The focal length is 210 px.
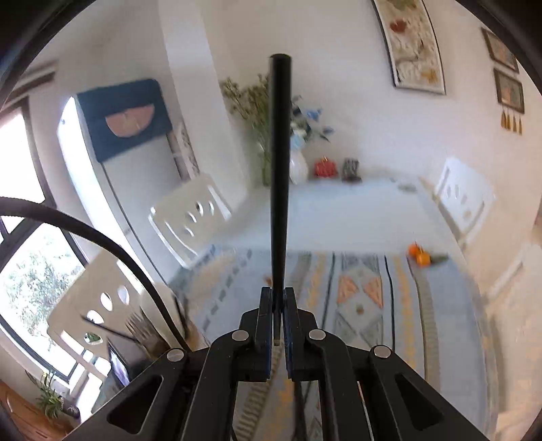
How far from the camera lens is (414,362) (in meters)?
0.239

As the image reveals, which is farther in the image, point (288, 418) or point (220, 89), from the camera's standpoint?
point (220, 89)

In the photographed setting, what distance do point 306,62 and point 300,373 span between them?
1.004 m

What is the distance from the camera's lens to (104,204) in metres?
0.811

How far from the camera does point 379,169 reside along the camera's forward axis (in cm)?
86.0

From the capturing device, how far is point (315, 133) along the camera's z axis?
0.834 meters

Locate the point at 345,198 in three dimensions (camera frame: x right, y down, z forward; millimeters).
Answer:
(275, -160, 742)

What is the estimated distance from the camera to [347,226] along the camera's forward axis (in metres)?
0.598

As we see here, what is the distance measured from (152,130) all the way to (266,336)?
1.289 meters

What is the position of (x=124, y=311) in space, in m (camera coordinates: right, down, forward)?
(-0.445, 0.213, 0.487)

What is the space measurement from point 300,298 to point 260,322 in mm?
340

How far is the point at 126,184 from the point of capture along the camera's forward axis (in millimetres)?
876

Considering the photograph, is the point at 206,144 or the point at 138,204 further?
the point at 138,204

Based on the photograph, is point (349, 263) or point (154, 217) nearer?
point (349, 263)

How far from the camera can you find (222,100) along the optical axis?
0.707m

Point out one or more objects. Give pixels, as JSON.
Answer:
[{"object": "black chopstick", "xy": [279, 176]}]

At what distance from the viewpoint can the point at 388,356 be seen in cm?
6.1
